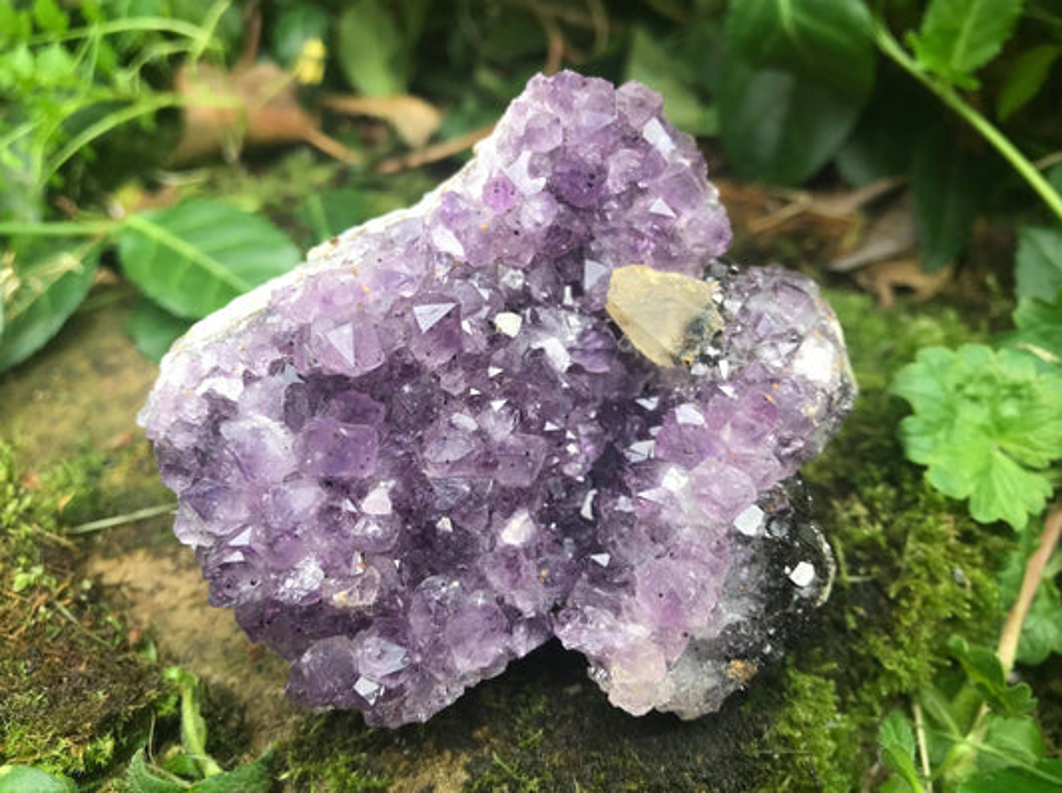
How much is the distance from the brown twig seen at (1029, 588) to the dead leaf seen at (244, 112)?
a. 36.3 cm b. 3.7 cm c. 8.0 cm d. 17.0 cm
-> d
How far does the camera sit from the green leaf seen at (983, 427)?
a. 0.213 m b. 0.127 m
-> a
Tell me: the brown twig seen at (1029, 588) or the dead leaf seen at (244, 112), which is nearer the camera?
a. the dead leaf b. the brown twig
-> b
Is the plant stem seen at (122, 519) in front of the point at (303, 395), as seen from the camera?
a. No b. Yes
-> a
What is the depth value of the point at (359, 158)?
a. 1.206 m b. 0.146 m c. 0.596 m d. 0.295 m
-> d
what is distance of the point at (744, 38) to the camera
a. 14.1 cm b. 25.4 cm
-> b
